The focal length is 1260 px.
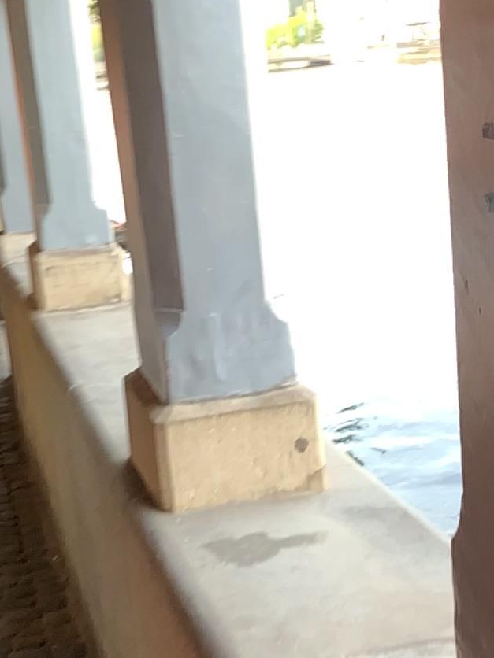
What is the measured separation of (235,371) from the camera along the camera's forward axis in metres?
2.08

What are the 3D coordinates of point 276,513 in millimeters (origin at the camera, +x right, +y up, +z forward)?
(49, -299, 2036)

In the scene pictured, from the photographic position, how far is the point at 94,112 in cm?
372

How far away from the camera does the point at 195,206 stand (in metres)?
2.02

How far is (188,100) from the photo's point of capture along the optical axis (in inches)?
78.2

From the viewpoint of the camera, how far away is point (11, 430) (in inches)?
167

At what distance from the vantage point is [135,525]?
81.8 inches

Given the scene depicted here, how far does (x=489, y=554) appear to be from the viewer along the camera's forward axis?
2.97 ft

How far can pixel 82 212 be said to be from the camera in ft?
12.7

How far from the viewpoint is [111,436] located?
8.62ft
